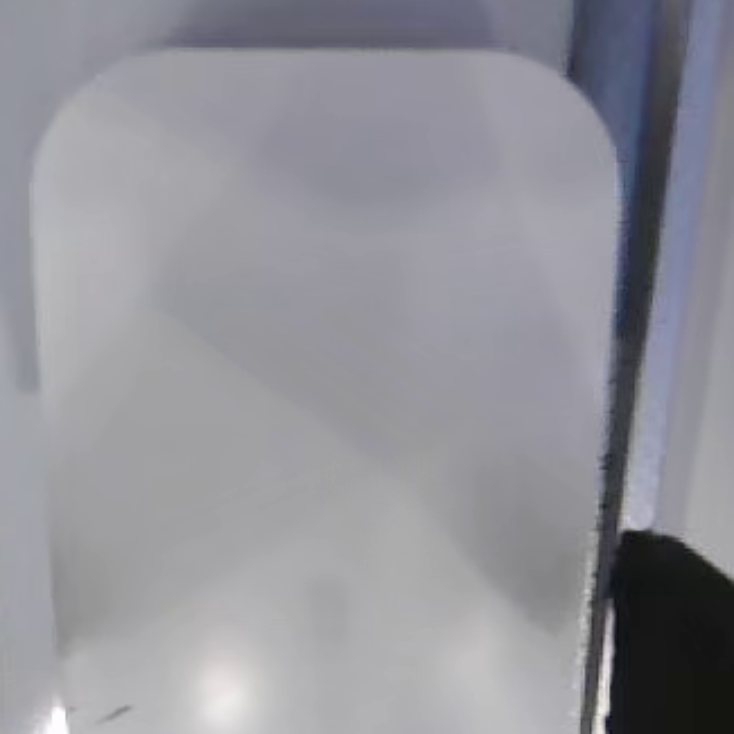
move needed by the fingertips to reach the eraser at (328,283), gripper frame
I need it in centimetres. 0.3 right, 3.5 up and 0.7 forward
